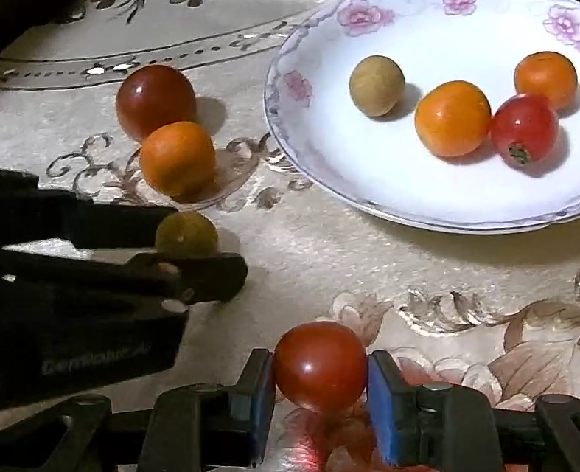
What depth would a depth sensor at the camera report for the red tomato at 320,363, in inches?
~5.1 inches

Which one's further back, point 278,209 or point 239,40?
Point 239,40

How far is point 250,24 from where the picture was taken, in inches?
~13.1 inches

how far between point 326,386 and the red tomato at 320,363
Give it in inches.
~0.2 inches

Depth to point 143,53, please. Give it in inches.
~13.2 inches

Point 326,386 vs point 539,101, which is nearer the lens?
Point 326,386

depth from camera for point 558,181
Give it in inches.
~8.1 inches

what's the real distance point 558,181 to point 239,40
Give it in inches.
~8.3 inches

